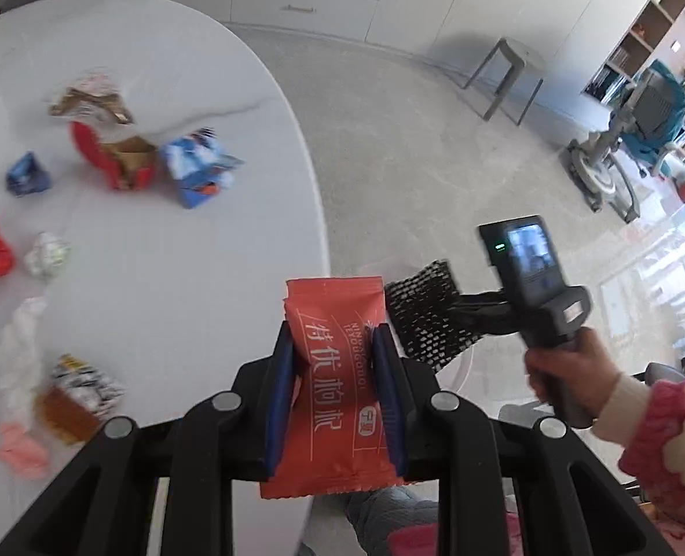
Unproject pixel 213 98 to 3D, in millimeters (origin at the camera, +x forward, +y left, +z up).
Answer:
(347, 145, 201)

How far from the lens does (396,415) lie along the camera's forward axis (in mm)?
82

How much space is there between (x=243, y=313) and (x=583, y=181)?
216.1cm

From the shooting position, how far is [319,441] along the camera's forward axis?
0.334ft

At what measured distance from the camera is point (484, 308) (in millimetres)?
320

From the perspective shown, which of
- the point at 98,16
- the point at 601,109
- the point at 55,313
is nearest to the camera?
the point at 55,313

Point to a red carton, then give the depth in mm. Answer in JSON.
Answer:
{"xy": [117, 159], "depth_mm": 249}

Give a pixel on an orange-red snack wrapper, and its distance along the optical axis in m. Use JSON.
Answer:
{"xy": [332, 390], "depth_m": 0.108}

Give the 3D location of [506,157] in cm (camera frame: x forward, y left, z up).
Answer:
(165.0, -86.3, 61.5)

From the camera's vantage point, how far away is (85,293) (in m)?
0.234

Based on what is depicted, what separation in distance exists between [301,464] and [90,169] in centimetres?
33.7

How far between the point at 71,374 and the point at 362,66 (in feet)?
6.357

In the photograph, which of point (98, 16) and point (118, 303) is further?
point (98, 16)

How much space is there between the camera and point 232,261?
0.278 meters

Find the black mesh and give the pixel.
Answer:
(424,315)

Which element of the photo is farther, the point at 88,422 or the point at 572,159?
the point at 572,159

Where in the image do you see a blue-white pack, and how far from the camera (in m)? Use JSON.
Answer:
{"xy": [198, 168], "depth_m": 0.268}

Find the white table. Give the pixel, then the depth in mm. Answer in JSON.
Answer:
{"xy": [201, 292], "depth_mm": 262}

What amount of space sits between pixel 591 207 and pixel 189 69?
7.087ft

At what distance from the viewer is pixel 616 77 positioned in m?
1.712

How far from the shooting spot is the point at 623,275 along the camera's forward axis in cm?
157.6

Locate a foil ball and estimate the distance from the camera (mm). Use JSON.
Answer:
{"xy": [48, 254], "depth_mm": 216}

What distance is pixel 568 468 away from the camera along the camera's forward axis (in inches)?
2.12
